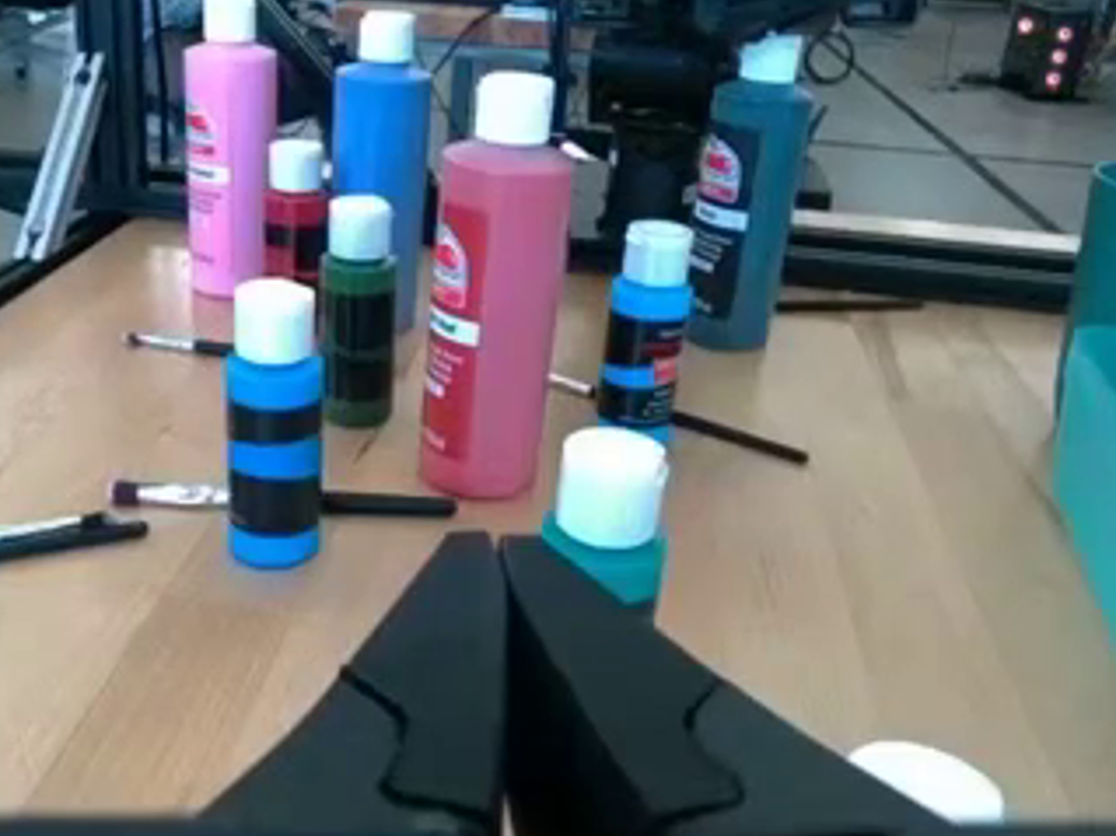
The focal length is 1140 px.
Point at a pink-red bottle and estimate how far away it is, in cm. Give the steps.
Position in the image: (509, 176)
Edge pixels: (479, 493), (515, 75)
Size in pixels = sqrt((515 - 479)^2 + (493 - 75)^2) = 420 px
True size: about 16.1 cm
Distance from the camera = focal length * true size / size in pixels = 1140 * 16.1 / 420 = 43.7 cm
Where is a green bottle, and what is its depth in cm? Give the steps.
Position in the image: (358, 225)
Edge pixels: (356, 197), (356, 424)
Size in pixels = 424 - 197 = 227 px
True size: about 10.1 cm
Distance from the camera = focal length * true size / size in pixels = 1140 * 10.1 / 227 = 50.7 cm
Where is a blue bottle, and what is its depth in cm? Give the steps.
Position in the image: (274, 369)
Edge pixels: (276, 281), (276, 568)
Size in pixels = 568 - 281 = 287 px
True size: about 10.3 cm
Distance from the camera = focal length * true size / size in pixels = 1140 * 10.3 / 287 = 40.9 cm
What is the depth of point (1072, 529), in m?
0.46
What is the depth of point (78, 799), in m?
0.30
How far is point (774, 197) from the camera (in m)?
0.58
